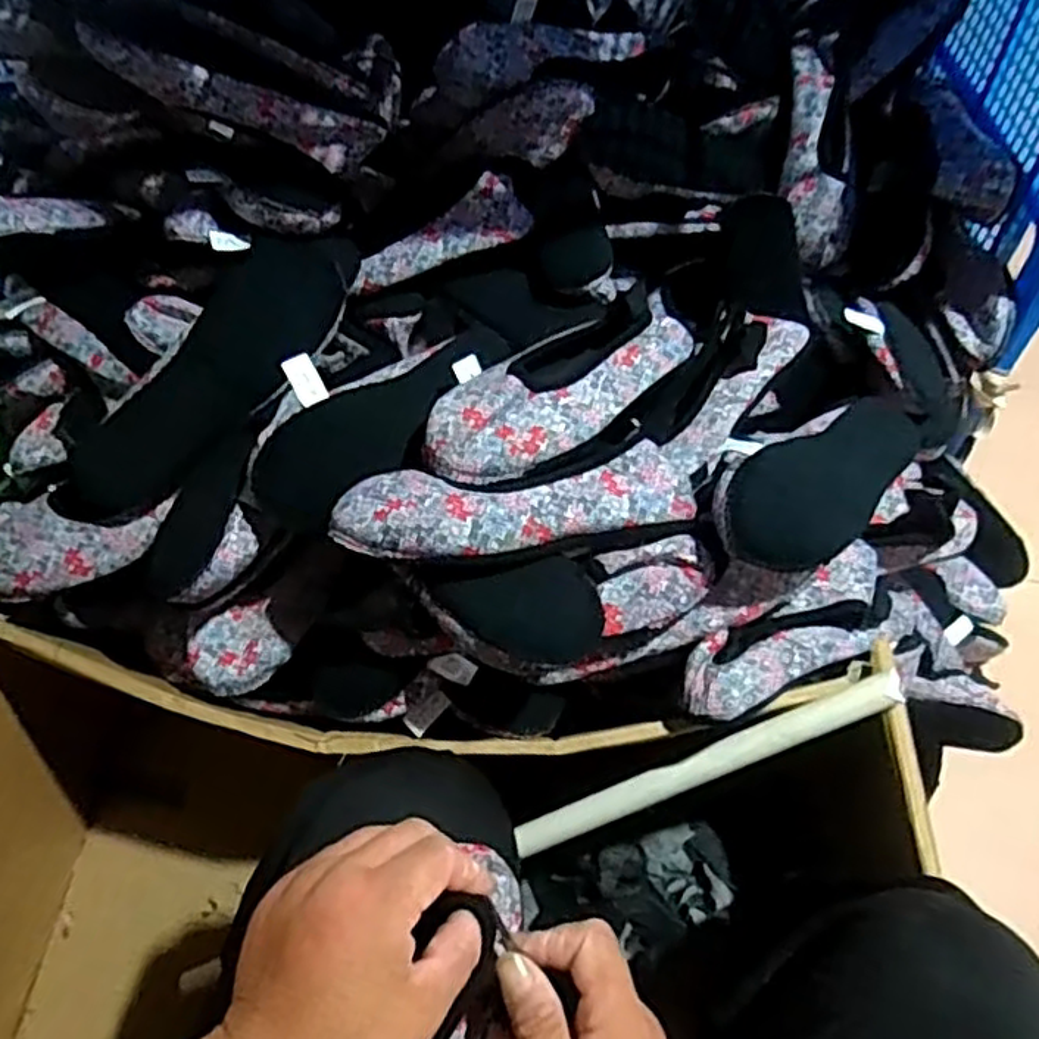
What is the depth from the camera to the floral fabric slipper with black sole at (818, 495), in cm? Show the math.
Edges: (727, 550), (916, 423)
True size across the line of sight ≈ 17.8 cm
Size in the image = √((916 - 727)² + (550 - 423)²) = 228 px
Focal length ≈ 850 px
Depth = focal length × true size / size in the image = 850 × 17.8 / 228 = 66.4 cm
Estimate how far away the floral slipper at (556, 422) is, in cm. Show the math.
Edges: (427, 466), (686, 328)
True size across the line of sight ≈ 22.0 cm
Size in the image = √((686 - 427)² + (466 - 328)²) = 293 px
Depth = focal length × true size / size in the image = 850 × 22.0 / 293 = 63.8 cm
